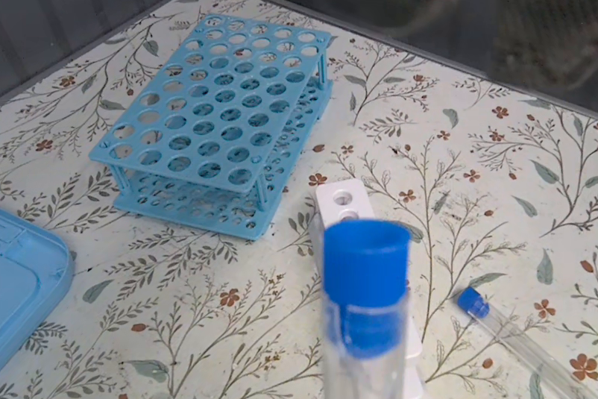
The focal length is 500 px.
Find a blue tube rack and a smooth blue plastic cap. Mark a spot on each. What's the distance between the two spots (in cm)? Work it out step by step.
Blue tube rack: at (198, 151), depth ≈ 37.4 cm
Smooth blue plastic cap: at (472, 303), depth ≈ 35.3 cm
Offset in the image plane ≈ 22.5 cm
Depth offset = 37.4 − 35.3 = 2.1 cm
Straight-line distance = √(offset in the image plane² + depth offset²) = √(22.5² + 2.1²) = 22.6 cm
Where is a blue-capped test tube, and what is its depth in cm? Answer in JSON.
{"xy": [367, 247], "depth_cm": 6.7}
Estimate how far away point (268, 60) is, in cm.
44.6
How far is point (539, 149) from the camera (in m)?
0.465
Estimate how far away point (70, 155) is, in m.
0.454
